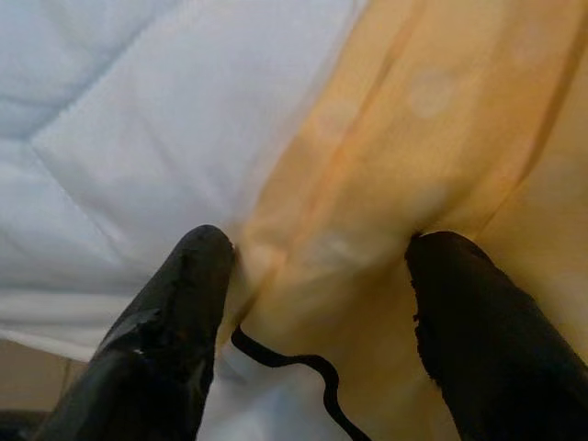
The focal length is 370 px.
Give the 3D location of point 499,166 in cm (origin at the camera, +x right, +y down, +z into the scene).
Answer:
(4.9, -1.2, 8.7)

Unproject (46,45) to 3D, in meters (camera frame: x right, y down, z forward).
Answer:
(-0.063, -0.043, 0.094)

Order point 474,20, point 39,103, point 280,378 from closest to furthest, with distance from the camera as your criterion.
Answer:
point 474,20, point 39,103, point 280,378

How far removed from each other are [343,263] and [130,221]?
0.066 metres

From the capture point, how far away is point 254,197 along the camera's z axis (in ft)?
0.337

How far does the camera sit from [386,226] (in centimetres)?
9.2

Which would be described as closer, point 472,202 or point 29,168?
point 472,202

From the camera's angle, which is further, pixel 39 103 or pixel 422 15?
pixel 39 103

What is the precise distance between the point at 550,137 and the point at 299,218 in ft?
0.200

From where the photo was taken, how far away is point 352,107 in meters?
0.087

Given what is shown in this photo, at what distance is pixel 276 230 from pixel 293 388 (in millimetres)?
60

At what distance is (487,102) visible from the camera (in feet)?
0.267

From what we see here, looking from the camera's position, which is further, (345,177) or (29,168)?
(29,168)

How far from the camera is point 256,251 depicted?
0.105m

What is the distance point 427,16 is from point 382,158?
0.031m

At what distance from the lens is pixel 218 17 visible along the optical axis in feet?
0.289

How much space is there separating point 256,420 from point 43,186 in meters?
0.106

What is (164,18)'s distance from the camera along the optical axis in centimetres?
9.1

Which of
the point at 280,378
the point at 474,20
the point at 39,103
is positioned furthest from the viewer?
the point at 280,378

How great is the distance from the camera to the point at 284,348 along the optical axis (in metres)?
0.116

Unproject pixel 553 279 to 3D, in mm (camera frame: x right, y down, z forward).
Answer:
(57, 14, 80)

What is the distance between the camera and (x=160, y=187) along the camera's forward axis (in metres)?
0.107

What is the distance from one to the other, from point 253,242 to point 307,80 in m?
0.046
